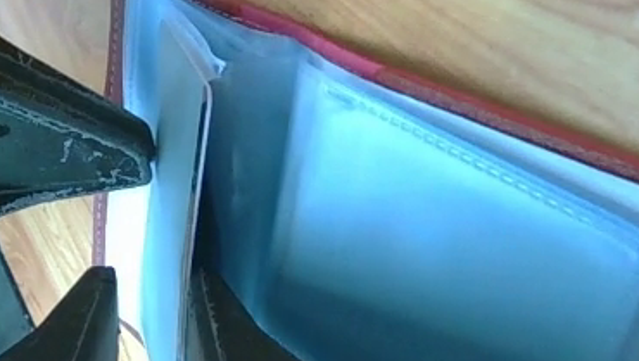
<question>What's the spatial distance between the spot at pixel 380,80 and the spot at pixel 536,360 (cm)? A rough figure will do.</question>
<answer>Roughly 5 cm in a straight line.</answer>
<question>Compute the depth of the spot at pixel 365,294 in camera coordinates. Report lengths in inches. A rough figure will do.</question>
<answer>5 in or so.</answer>
